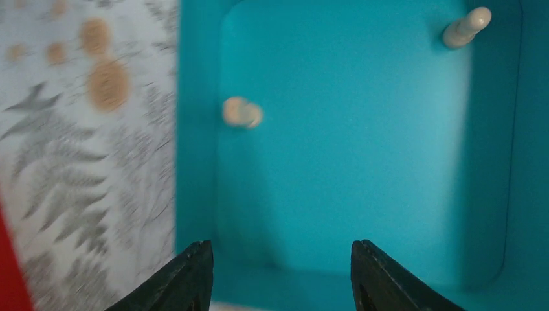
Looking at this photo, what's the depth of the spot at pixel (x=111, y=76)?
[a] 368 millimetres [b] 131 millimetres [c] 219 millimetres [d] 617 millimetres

[c] 219 millimetres

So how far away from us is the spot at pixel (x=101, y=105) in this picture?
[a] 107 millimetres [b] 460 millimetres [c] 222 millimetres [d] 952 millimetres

[c] 222 millimetres

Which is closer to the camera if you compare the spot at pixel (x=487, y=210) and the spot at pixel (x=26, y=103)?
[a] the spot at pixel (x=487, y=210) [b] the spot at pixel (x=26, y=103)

[a] the spot at pixel (x=487, y=210)

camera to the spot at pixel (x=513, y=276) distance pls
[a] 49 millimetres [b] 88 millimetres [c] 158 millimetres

[c] 158 millimetres

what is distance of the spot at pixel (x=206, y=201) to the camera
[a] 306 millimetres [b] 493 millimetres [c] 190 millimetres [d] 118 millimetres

[c] 190 millimetres

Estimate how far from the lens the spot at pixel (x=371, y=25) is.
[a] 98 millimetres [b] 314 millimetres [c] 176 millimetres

[c] 176 millimetres

